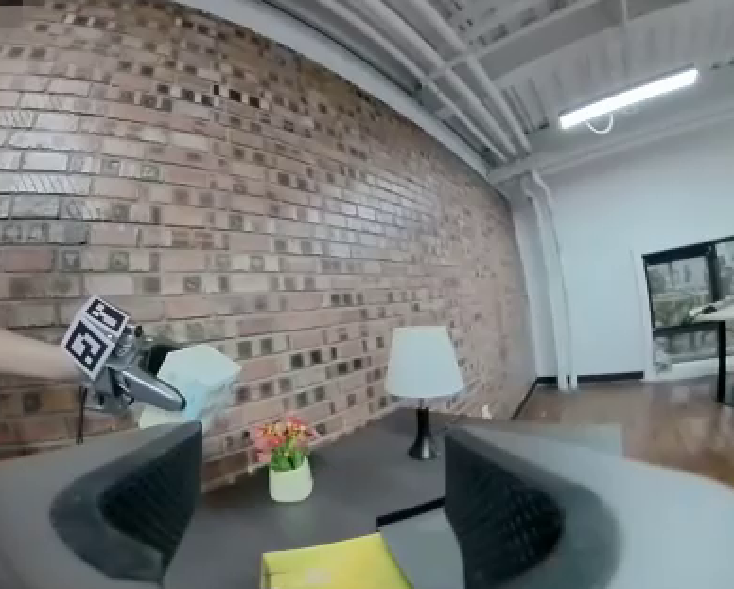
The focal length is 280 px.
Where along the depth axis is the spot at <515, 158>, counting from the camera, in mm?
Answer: 2812 mm
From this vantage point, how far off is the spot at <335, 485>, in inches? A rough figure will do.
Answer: 25 in
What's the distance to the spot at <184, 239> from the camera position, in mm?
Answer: 630 mm
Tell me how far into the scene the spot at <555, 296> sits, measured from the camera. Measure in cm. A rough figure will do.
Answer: 316 cm
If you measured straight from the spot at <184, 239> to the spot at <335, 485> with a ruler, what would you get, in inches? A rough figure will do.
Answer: 29 in
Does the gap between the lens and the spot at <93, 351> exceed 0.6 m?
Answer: No
